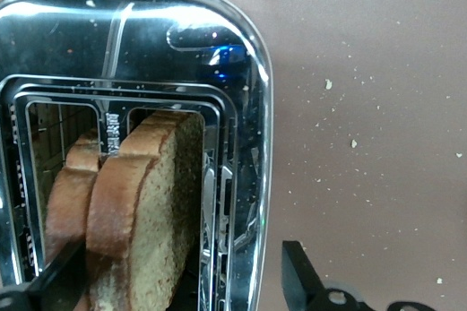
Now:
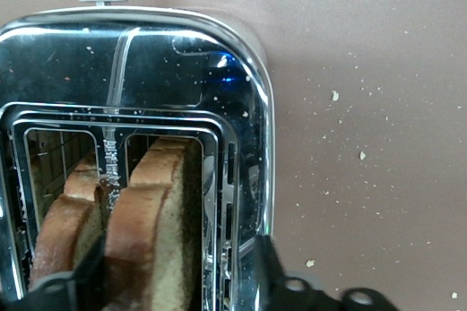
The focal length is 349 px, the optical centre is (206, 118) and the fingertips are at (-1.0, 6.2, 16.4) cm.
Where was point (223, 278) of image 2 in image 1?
[220, 253]
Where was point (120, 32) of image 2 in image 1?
[123, 6]
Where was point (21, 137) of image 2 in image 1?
[22, 110]
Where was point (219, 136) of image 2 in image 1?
[220, 110]
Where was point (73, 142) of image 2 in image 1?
[71, 120]
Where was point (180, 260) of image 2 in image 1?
[168, 234]
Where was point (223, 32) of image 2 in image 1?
[226, 8]
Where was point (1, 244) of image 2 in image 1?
out of view
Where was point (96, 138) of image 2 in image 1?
[98, 111]
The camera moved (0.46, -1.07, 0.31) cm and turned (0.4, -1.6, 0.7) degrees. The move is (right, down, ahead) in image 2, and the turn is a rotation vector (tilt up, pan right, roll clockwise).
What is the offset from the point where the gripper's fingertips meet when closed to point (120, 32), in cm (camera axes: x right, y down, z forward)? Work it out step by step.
Match in image 1: (123, 6)
Lens distortion: small
With the camera's turn undone = (123, 6) rotated by (-0.4, 1.6, -0.7) degrees = (132, 10)
Parallax in y = 10 - 32 = -22 px
Pixels from centre = 10 - 118 = -108 px
Depth = (focal length * move down - pixels from centre * move ahead) / parallax = (349 * (-1.07) - (-108) * 0.31) / (-22) = (-373.43 - (-33.48)) / (-22) = -339.95 / (-22) = 15.5 cm
Right of the camera = (x - centre x) * depth / focal length = (120 - 206) * 15.5 / 349 = -3.8 cm
Down from the camera = (y - centre y) * depth / focal length = (32 - 118) * 15.5 / 349 = -3.8 cm
From the fingertips = (right, down, depth) - fingertips = (-3.8, -3.8, 15.5) - (-1.0, 6.2, 16.4) = (-2.8, -10.0, -0.9) cm
Between the fingers? no
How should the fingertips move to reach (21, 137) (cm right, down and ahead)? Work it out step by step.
Match in image 1: (22, 110)
Lens distortion: small
With the camera's turn undone = (22, 110) rotated by (-0.4, 1.6, -0.7) degrees = (34, 115)
Parallax in y = 115 - 137 = -22 px
Pixels from centre = 115 - 118 = -3 px
Depth = (focal length * move down - pixels from centre * move ahead) / parallax = (349 * (-1.07) - (-3) * 0.31) / (-22) = (-373.43 - (-0.93)) / (-22) = -372.5 / (-22) = 16.9 cm
Right of the camera = (x - centre x) * depth / focal length = (21 - 206) * 16.9 / 349 = -9.0 cm
Down from the camera = (y - centre y) * depth / focal length = (137 - 118) * 16.9 / 349 = 0.9 cm
From the fingertips = (right, down, depth) - fingertips = (-9.0, 0.9, 16.9) - (-1.0, 6.2, 16.4) = (-8.0, -5.3, 0.5) cm
Between the fingers? no
